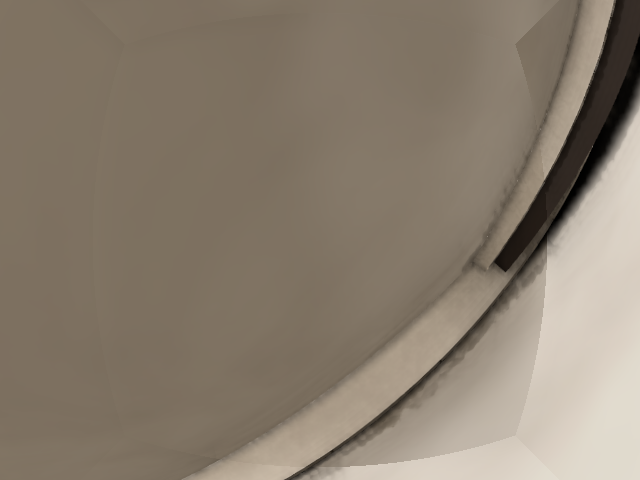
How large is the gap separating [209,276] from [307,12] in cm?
18.3

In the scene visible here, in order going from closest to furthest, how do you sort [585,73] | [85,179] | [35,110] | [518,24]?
[35,110]
[85,179]
[518,24]
[585,73]

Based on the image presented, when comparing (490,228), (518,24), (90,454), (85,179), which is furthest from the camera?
(490,228)

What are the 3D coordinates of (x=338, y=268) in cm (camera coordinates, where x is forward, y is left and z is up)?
(33.0, -2.1, -3.3)

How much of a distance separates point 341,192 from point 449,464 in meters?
0.24

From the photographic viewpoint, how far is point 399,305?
710 mm

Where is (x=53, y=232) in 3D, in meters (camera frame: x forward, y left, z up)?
(0.102, 0.135, 0.004)

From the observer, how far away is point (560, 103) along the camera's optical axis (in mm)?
511

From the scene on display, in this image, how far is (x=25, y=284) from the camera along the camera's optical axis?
10.1 centimetres

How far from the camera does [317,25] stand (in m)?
0.12

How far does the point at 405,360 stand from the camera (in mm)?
1038

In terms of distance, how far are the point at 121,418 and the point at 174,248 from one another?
0.28m

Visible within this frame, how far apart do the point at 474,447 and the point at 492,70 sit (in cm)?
37.9

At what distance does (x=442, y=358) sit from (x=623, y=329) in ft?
3.91

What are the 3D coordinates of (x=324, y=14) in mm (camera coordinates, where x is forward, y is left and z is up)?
(121, -2, 120)

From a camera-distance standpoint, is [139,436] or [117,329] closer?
[117,329]

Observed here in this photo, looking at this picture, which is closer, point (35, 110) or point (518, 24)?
point (35, 110)

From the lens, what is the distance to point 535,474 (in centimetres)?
7.2

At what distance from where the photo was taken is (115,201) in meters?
0.12

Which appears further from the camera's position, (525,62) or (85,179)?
(525,62)

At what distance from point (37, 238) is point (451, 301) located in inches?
50.88

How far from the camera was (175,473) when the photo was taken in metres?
0.66

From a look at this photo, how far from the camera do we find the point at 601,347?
104 mm
